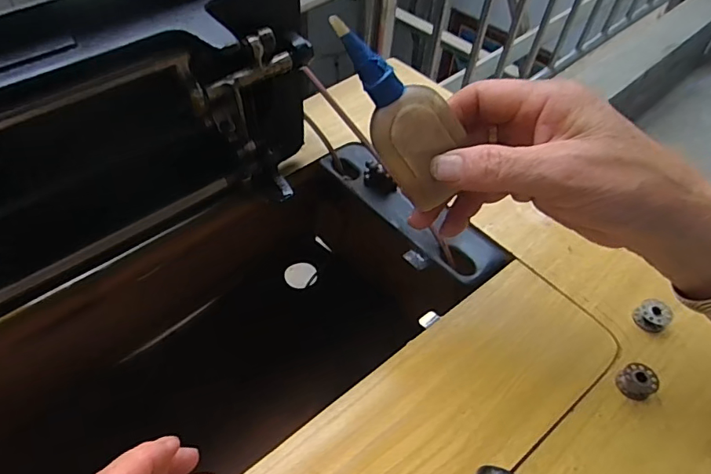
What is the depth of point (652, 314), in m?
0.34
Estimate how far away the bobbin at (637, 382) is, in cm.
31.3
